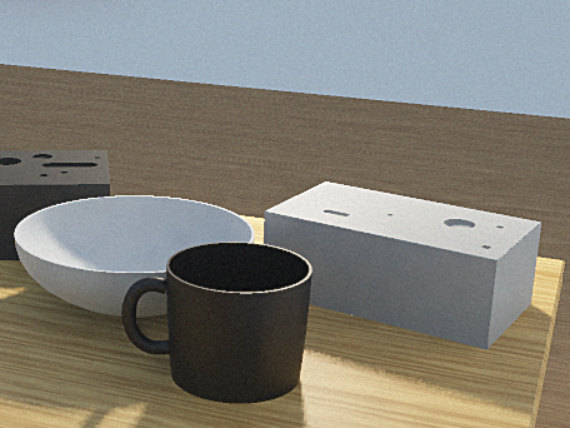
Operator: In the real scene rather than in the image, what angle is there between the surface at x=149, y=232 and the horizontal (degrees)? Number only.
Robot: 49
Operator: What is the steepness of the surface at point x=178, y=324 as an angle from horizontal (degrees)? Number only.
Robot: 87
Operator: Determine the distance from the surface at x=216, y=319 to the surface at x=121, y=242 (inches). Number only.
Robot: 10.3
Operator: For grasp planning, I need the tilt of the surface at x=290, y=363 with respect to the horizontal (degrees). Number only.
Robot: 86
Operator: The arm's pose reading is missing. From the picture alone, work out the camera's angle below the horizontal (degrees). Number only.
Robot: 18
